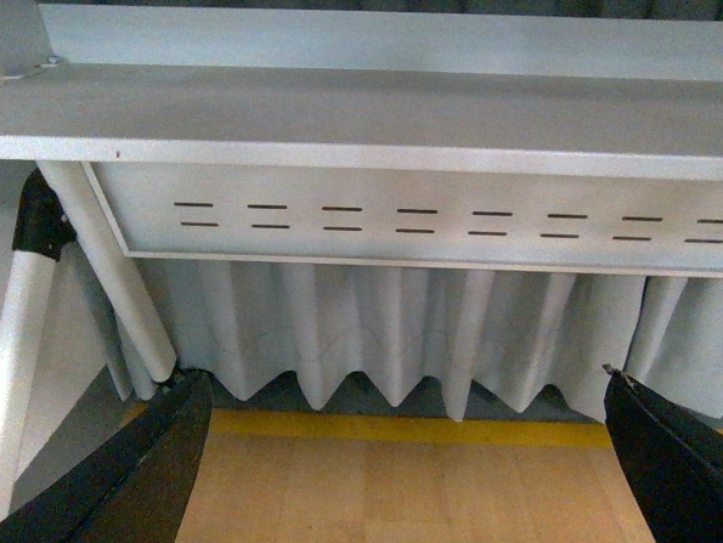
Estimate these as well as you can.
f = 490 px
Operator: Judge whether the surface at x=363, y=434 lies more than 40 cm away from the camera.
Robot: Yes
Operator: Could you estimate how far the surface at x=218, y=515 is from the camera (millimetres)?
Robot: 675 mm
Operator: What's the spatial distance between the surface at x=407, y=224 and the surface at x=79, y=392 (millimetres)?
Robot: 473 mm
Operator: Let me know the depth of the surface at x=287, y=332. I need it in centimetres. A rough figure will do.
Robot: 78 cm
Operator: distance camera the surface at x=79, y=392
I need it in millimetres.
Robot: 615 mm
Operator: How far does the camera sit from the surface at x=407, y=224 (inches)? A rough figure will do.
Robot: 20 in
